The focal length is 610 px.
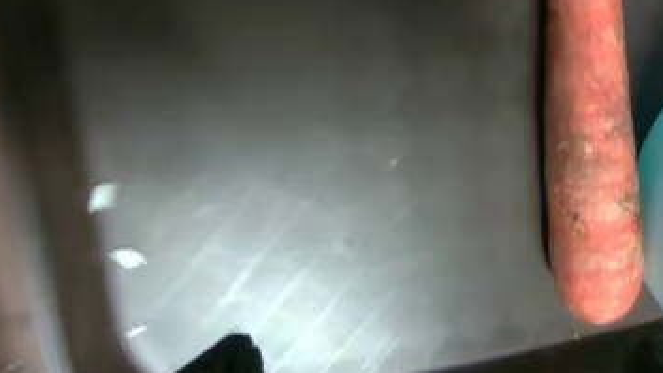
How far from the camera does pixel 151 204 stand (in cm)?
16.5

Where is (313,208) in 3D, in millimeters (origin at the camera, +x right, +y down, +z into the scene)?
(-4, 6, 172)

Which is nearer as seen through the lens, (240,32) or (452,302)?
(240,32)

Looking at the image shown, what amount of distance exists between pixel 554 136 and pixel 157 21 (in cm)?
10.5

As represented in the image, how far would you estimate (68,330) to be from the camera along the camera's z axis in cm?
16.9

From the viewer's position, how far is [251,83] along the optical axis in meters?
0.159

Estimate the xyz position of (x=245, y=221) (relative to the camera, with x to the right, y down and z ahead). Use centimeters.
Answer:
(-2.2, 0.9, 17.0)

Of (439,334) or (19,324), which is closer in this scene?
(19,324)

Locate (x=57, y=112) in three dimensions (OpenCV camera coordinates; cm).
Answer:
(-6.3, -1.8, 15.4)

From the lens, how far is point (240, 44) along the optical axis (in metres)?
0.156

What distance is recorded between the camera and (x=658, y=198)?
16.1cm

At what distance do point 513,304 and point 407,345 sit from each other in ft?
0.119

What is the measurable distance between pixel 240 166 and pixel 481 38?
74mm

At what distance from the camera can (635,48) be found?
0.173 meters

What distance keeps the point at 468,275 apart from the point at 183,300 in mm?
81

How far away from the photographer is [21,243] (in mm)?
162

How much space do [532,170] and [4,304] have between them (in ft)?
0.472

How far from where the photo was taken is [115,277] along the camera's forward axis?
0.554 feet

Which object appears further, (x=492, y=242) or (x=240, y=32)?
(x=492, y=242)

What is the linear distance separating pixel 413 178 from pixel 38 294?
9.9 centimetres

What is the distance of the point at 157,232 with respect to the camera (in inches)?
6.57
